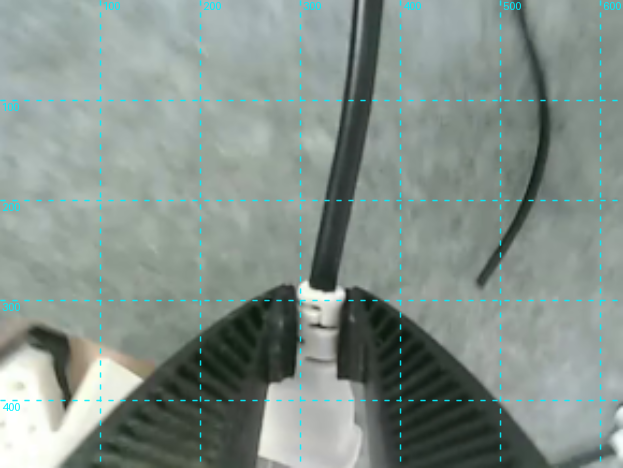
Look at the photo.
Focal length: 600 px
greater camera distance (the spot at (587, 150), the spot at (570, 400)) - The spot at (570, 400)
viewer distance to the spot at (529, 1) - 198mm
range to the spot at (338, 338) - 131mm
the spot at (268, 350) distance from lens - 116mm
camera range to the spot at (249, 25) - 198mm
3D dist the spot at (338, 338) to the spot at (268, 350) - 20mm
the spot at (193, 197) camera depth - 217mm
